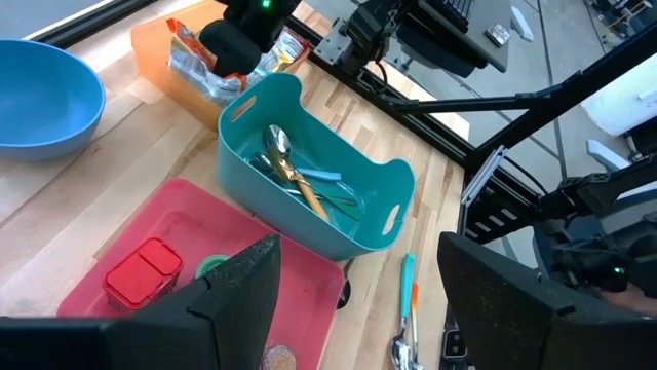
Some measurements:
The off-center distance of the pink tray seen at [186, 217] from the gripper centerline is 206 millimeters left.
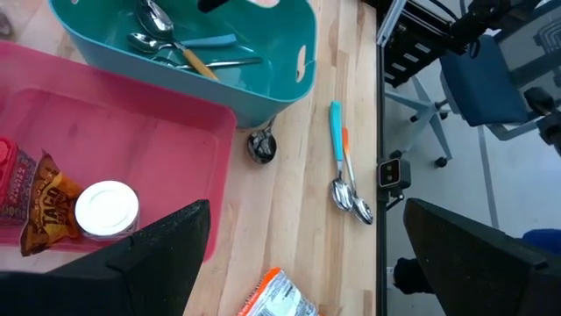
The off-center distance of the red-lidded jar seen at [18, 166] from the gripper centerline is 242 millimeters left.
